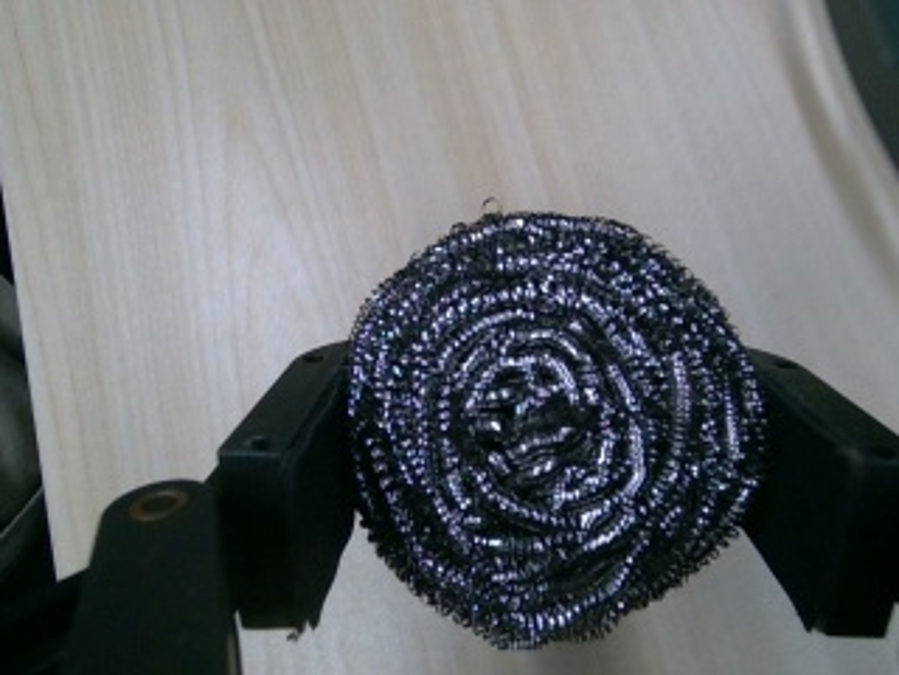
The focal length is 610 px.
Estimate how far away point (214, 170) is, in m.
0.174
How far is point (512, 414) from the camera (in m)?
0.076
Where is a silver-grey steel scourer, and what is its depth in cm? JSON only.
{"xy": [557, 414], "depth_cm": 7.6}
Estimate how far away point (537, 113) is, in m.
0.171
